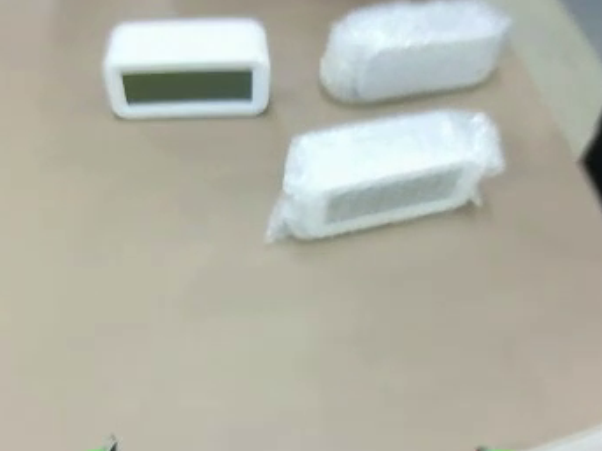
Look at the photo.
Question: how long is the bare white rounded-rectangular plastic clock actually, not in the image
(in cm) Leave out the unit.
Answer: 13.3

